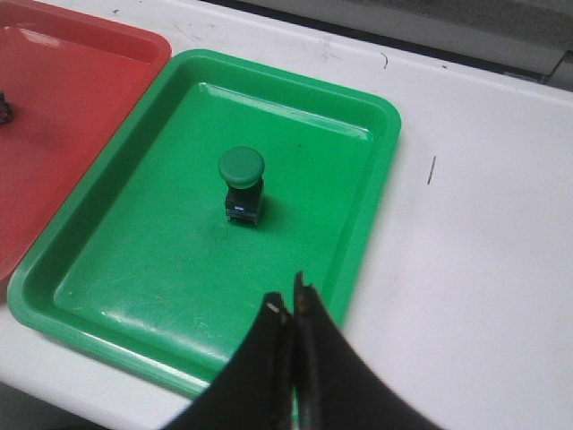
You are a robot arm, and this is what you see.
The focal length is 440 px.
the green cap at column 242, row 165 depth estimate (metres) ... 0.354
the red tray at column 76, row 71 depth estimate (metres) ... 0.507
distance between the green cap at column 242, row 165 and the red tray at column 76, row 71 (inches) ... 11.1
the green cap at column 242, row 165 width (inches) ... 1.4
